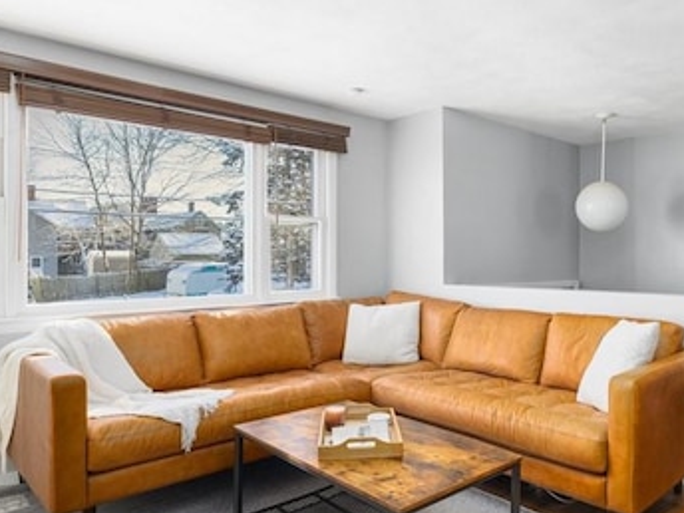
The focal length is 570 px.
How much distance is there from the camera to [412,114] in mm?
4449

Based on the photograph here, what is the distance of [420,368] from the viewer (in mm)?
3566

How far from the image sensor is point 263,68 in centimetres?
353

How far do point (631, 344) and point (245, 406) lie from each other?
72.1 inches

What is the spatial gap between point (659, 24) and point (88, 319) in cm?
322

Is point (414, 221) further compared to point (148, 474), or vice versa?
point (414, 221)

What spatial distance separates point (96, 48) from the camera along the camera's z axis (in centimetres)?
336

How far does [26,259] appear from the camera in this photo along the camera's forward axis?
10.6 ft

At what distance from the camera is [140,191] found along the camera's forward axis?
12.0 feet

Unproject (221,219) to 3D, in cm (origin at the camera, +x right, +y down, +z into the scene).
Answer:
(-76, -24, 397)

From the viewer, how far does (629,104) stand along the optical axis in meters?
3.89

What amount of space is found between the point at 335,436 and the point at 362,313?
1726mm

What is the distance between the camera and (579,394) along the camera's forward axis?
2.62 meters

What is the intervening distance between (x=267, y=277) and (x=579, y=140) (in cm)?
322

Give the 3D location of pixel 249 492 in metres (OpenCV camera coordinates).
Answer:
(-0.43, 1.15, 2.84)

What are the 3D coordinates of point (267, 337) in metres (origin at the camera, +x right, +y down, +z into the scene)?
(-0.42, 0.49, 3.54)

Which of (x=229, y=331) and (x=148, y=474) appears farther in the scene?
(x=229, y=331)

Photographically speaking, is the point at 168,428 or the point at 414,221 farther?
the point at 414,221

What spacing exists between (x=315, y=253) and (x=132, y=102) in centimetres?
156

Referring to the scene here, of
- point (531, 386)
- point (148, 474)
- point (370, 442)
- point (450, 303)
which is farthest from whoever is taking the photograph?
point (450, 303)

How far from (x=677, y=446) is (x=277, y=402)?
187cm

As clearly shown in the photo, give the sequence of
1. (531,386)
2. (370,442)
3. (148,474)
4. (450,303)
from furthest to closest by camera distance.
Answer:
(450,303), (531,386), (148,474), (370,442)

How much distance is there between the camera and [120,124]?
11.8 ft
